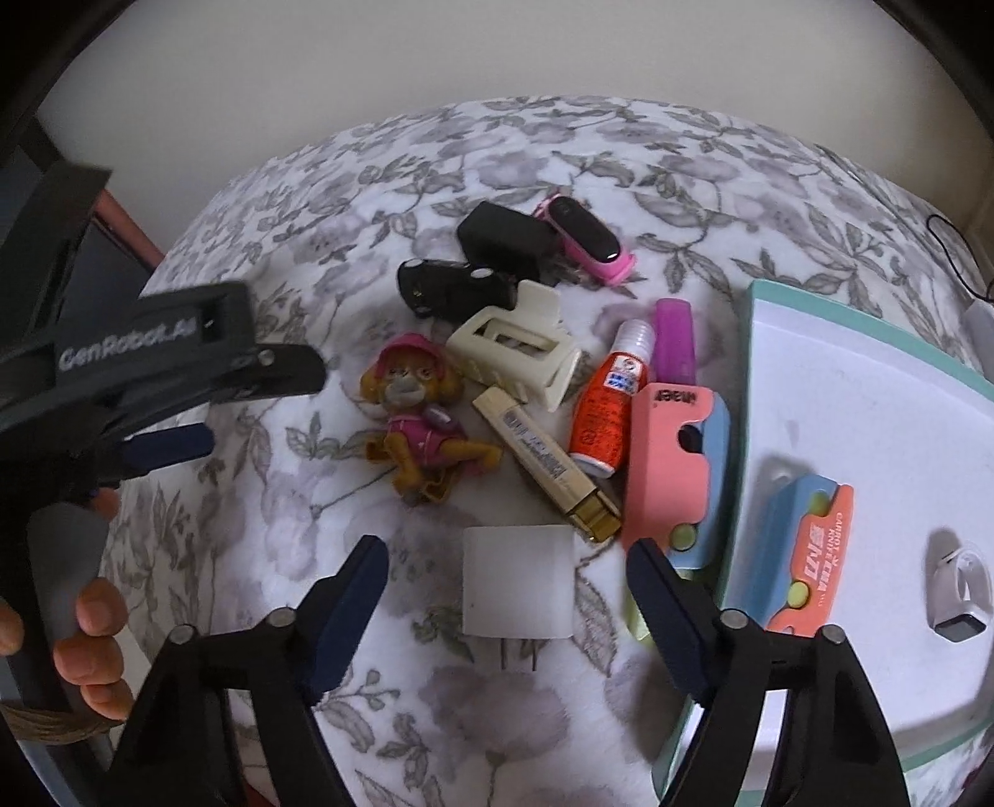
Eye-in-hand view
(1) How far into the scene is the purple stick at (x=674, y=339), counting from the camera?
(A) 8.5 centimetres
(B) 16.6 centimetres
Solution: B
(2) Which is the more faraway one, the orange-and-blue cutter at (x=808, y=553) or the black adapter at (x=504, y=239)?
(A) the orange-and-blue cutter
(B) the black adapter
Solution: B
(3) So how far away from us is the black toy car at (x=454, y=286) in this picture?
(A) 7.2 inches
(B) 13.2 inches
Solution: A
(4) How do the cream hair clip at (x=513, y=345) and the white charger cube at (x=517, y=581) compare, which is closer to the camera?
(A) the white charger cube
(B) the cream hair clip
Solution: A
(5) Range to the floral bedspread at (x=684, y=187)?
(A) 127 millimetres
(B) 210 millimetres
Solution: B
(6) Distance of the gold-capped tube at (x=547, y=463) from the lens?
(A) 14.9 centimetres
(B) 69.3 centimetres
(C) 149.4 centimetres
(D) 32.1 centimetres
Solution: A
